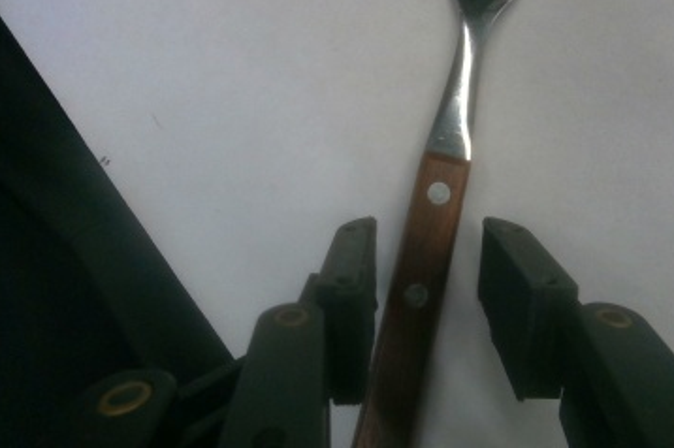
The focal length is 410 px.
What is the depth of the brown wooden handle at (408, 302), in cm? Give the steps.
Actual size ≈ 1.4 cm
Endpoints: (388, 298), (440, 310)
Apparent size = √((440 - 388)² + (310 - 298)²) = 53 px
Distance = focal length × actual size / apparent size = 410 × 1.4 / 53 = 10.8 cm
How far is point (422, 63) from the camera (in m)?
0.118
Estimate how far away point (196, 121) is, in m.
0.123
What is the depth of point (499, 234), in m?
0.086
